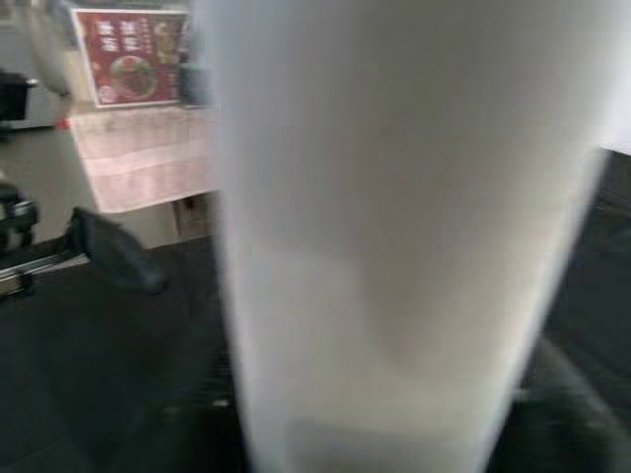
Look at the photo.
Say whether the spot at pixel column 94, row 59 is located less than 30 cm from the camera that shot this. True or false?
False.

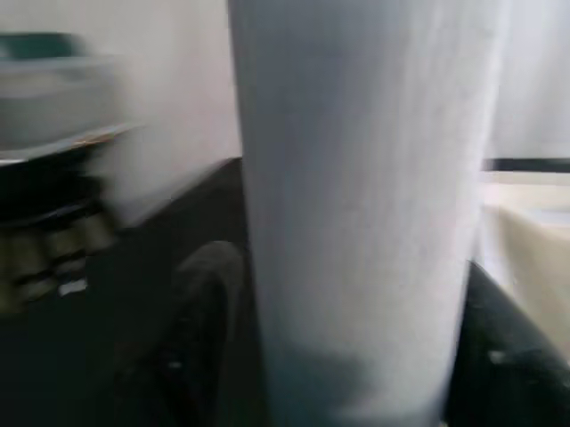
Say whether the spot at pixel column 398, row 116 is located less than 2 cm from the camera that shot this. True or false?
False.

